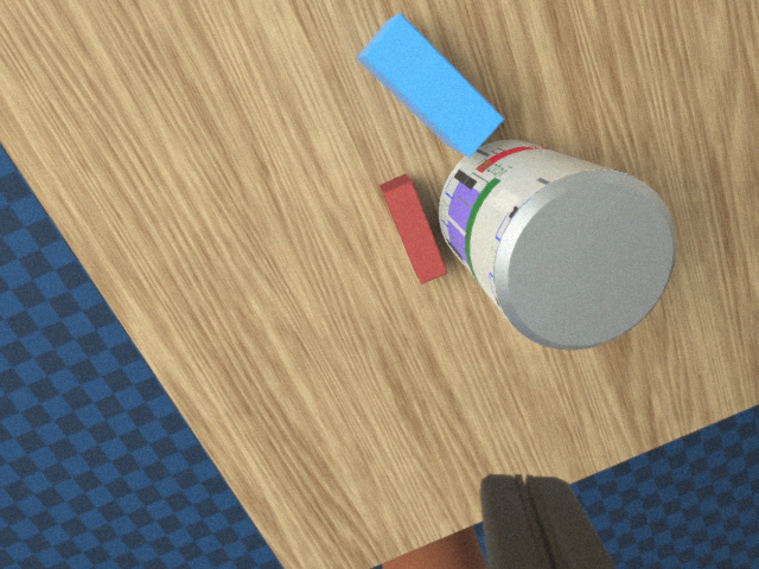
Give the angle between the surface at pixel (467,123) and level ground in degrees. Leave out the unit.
0
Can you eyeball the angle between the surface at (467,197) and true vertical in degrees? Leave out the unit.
0
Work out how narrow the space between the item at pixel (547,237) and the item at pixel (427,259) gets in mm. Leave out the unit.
7
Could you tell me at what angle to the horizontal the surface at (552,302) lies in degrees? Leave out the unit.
0
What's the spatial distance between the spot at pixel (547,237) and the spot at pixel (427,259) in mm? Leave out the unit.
97
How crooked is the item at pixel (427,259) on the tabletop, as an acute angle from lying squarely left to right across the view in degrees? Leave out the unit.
68
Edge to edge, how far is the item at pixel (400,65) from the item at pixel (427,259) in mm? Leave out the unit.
26
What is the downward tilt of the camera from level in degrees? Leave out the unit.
69
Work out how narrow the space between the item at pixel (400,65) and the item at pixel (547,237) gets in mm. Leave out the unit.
10
